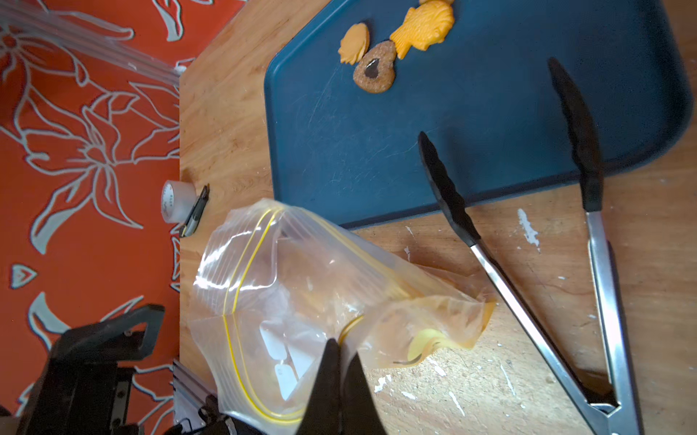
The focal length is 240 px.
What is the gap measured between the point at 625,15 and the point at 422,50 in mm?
137

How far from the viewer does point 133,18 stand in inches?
20.79

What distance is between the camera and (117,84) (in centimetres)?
60.8

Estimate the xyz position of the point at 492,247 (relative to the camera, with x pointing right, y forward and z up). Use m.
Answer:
(0.129, 0.207, -0.028)

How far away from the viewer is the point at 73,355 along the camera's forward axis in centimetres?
19.5

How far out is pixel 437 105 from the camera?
234mm

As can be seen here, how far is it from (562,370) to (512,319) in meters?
0.039

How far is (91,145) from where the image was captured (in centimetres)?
56.2

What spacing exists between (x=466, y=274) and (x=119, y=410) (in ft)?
1.021

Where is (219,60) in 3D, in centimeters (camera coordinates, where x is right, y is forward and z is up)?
(-26.0, 52.7, 30.6)

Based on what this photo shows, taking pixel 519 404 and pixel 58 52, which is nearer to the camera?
pixel 519 404

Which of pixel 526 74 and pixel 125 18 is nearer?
pixel 526 74

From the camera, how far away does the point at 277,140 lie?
0.385 metres

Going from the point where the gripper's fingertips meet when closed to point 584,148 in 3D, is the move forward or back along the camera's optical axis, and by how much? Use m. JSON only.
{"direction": "forward", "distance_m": 0.044}

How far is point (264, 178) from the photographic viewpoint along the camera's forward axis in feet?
1.356

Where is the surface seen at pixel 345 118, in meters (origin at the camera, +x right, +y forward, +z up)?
(0.005, 0.301, 0.108)

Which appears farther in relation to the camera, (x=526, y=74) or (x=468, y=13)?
(x=468, y=13)

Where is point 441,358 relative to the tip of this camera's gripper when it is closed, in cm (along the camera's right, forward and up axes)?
(9.4, 13.5, -7.8)

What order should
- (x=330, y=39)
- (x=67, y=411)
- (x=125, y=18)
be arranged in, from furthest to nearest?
(x=125, y=18) > (x=330, y=39) > (x=67, y=411)

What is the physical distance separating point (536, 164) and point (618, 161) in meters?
0.043

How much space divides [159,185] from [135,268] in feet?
0.668

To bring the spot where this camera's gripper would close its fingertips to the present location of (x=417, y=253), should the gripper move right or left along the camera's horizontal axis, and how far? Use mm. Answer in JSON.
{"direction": "right", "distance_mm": 77}

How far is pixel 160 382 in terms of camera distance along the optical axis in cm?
61.2

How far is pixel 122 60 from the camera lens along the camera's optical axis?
611mm

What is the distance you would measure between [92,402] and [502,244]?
13.80 inches

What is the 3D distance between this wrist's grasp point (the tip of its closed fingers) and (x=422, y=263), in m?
0.169

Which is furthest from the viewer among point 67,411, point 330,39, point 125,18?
point 125,18
